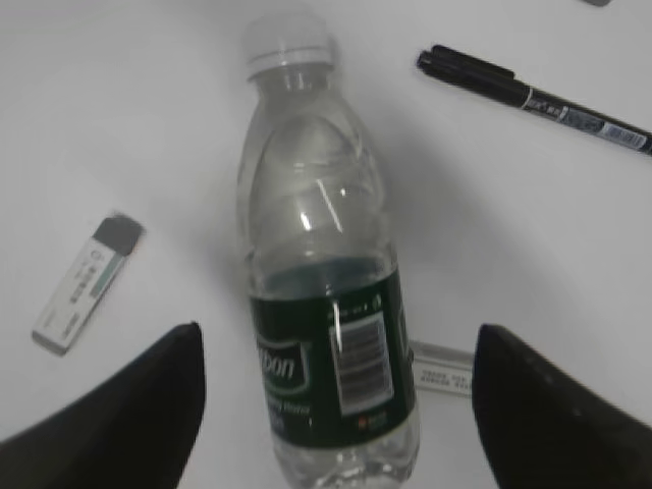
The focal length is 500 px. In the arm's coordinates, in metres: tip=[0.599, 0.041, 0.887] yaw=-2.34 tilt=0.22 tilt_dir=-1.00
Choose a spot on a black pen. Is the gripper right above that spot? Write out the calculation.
Black pen: at (442, 63)
Going straight down, the gripper lands at: (325, 289)
Gap right in the picture: about 0.053 m
Gap up in the picture: about 0.086 m
Picture right, in the arm's axes = (cos(yaw), sin(yaw)) = (cos(-2.34), sin(-2.34)) = (-0.696, -0.718)
Picture up, in the arm's axes = (-sin(yaw), cos(yaw)) = (0.718, -0.696)
Move = gap right * picture right + gap up * picture up = 0.053 * (-0.696, -0.718) + 0.086 * (0.718, -0.696) = (0.025, -0.098) m
New position = tip + move = (0.599, 0.041) + (0.025, -0.098) = (0.624, -0.057) m
Distance to move = sqrt(0.025^2 + (-0.098)^2) = 0.101 m
Lined up (within 0.02 m)? 0.101 >= 0.02, so no
